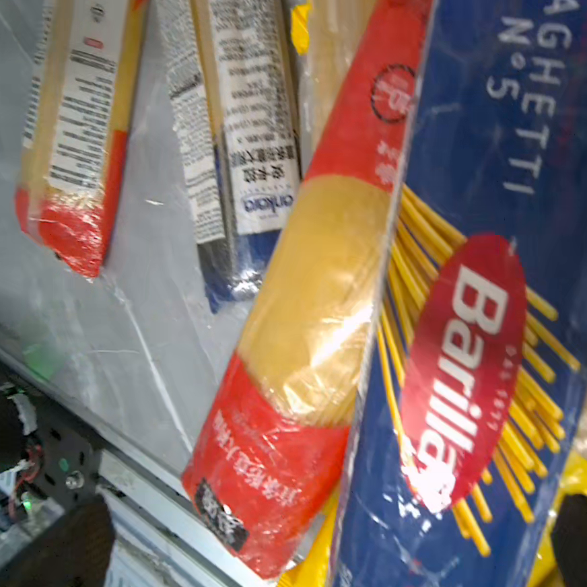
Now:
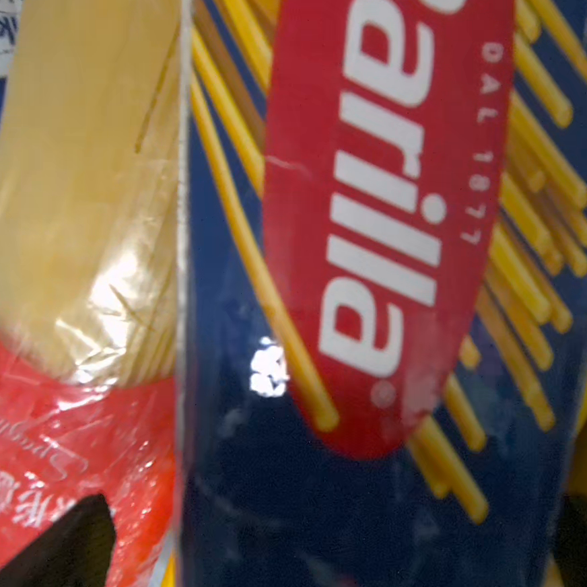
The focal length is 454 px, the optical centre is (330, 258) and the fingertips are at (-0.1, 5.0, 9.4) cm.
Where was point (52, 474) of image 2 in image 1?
[269, 462]
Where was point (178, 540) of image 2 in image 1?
[340, 518]
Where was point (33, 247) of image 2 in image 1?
[277, 343]
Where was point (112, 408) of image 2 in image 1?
[305, 437]
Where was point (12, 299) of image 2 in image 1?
[262, 365]
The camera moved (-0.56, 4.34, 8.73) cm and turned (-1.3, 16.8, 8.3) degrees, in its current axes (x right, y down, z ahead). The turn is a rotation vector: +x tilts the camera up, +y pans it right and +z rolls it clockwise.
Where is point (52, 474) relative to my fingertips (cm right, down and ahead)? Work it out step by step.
Match in image 1: (269, 462)
Lens distortion: small
Without the rotation = (269, 462) rotated by (1.3, -16.8, -8.3) degrees = (158, 482)
Shift in x = 158 - 52 = 106 px
Pixels from centre = 158 - 330 = -172 px
Depth = (focal length * move right - pixels from centre * move ahead) / shift = (454 * (-0.56) - (-172) * 8.73) / 106 = (-254.24 - (-1501.56)) / 106 = 1247.32 / 106 = 11.8 cm
Right of the camera ≈ -7.3 cm
Down from the camera ≈ 5.3 cm
From the fingertips = (right, down, depth) - fingertips = (-7.3, 5.3, 11.8) - (-0.1, 5.0, 9.4) = (-7.2, 0.3, 2.4) cm
Between the fingers? no
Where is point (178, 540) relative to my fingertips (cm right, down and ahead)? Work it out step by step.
Match in image 1: (340, 518)
Lens distortion: small
Without the rotation = (340, 518) rotated by (1.3, -16.8, -8.3) degrees = (243, 516)
Shift in x = 243 - 178 = 65 px
Pixels from centre = 243 - 330 = -87 px
Depth = (focal length * move right - pixels from centre * move ahead) / shift = (454 * (-0.56) - (-87) * 8.73) / 65 = (-254.24 - (-759.51)) / 65 = 505.27 / 65 = 7.8 cm
Right of the camera ≈ -2.6 cm
Down from the camera ≈ 4.6 cm
From the fingertips = (right, down, depth) - fingertips = (-2.6, 4.6, 7.8) - (-0.1, 5.0, 9.4) = (-2.5, -0.4, -1.6) cm
Between the fingers? maybe
